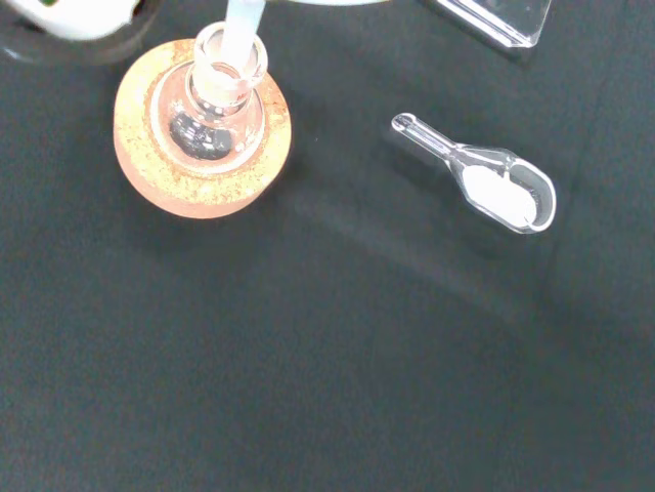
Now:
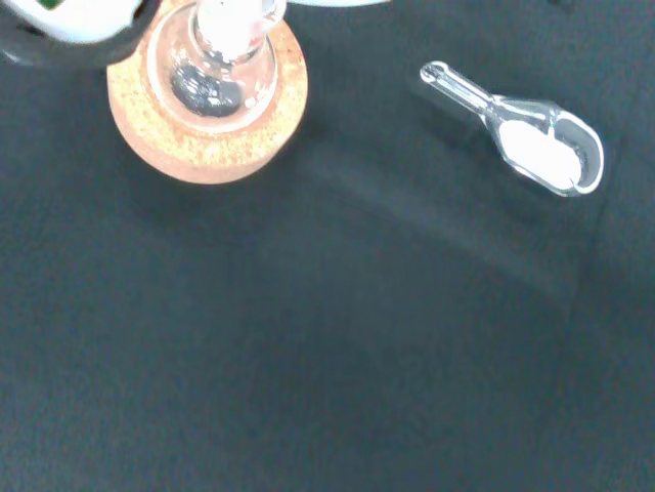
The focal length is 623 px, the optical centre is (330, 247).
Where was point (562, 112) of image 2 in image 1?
[517, 159]
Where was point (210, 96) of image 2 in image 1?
[205, 142]
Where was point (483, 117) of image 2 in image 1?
[448, 162]
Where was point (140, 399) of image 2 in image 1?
[136, 412]
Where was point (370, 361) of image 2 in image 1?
[346, 380]
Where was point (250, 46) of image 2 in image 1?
[238, 100]
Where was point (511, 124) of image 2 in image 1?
[472, 169]
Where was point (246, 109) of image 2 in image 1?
[236, 153]
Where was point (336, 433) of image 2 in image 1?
[313, 446]
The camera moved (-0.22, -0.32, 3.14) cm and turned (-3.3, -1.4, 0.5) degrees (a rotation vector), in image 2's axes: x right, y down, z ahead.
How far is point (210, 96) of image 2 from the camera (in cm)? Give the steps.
Same point in image 1: (205, 142)
Lens distortion: small
Corrected for the turn = (205, 142) rotated by (3.3, 1.4, -0.5) degrees = (218, 106)
Parallax in y = 106 - 96 = 10 px
Pixels from centre = 106 - 247 = -141 px
Depth = (focal length * move down - pixels from centre * move ahead) / parallax = (623 * (-0.32) - (-141) * 3.14) / 10 = (-199.36 - (-442.74)) / 10 = 243.38 / 10 = 24.3 cm
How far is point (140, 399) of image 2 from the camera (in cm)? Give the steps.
Same point in image 1: (136, 412)
Lens distortion: small
Corrected for the turn = (136, 412) rotated by (3.3, 1.4, -0.5) degrees = (156, 375)
Parallax in y = 375 - 399 = -24 px
Pixels from centre = 375 - 247 = 128 px
Depth = (focal length * move down - pixels from centre * move ahead) / parallax = (623 * (-0.32) - 128 * 3.14) / (-24) = (-199.36 - 401.92) / (-24) = -601.28 / (-24) = 25.1 cm
